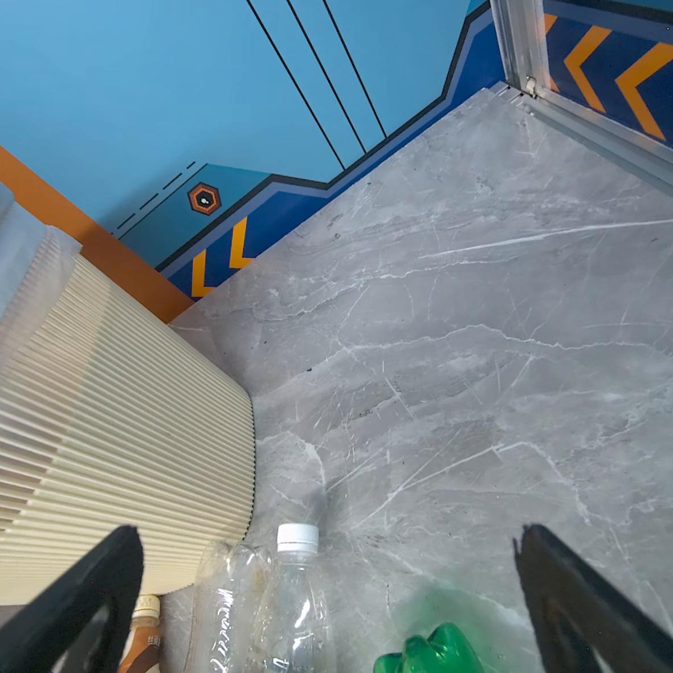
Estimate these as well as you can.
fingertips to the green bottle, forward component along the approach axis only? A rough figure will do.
Approx. 5 cm.
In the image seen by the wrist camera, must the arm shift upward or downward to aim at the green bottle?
The answer is down.
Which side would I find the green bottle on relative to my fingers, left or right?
Right.
